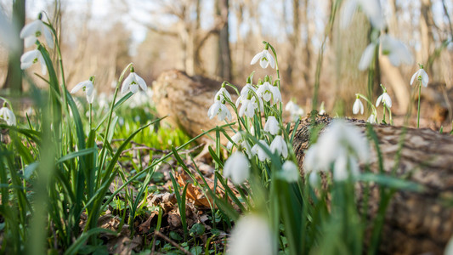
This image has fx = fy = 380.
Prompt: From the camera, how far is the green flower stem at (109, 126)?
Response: 42.1 centimeters

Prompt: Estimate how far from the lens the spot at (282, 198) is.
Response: 33.2 centimeters

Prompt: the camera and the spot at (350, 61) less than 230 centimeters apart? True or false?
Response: true

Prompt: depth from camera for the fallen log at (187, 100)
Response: 87.4 centimeters

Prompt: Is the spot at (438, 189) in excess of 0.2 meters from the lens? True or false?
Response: true

